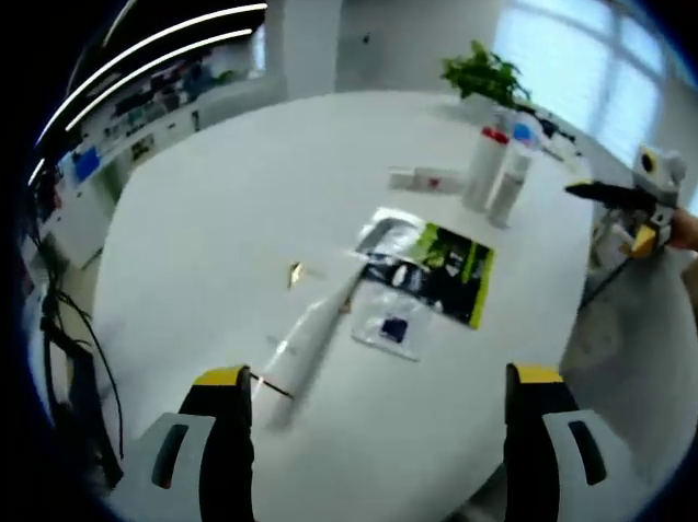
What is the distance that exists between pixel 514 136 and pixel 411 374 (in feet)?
3.18

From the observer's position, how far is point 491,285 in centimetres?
22.7

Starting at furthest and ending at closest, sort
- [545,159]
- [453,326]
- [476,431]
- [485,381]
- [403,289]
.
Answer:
1. [545,159]
2. [403,289]
3. [453,326]
4. [485,381]
5. [476,431]

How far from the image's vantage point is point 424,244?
10.30 inches

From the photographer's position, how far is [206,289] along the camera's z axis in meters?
0.23

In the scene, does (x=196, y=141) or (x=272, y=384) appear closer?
(x=272, y=384)

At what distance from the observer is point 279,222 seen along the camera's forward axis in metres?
0.29

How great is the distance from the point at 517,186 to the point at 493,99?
0.78 m

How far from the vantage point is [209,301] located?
8.57 inches

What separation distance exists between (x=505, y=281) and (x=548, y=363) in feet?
0.37

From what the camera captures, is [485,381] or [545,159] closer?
[485,381]

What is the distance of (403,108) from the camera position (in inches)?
28.93

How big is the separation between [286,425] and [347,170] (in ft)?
1.22

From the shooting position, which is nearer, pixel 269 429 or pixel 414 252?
pixel 269 429

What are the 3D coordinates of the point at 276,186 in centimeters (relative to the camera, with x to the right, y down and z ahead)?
(-11.8, -12.0, 35.1)

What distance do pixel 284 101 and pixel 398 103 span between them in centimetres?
53.1

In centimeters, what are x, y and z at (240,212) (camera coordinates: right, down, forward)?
(-16.0, -7.1, 31.1)

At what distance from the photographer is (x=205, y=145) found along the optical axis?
54.6 cm

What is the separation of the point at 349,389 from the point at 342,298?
8.1 centimetres

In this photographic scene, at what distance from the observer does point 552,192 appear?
15.52 inches

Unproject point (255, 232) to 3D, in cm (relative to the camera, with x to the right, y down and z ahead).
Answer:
(-12.1, -3.7, 28.2)

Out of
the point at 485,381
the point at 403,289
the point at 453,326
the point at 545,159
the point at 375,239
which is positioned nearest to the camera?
the point at 485,381

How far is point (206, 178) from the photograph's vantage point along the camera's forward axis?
1.288ft
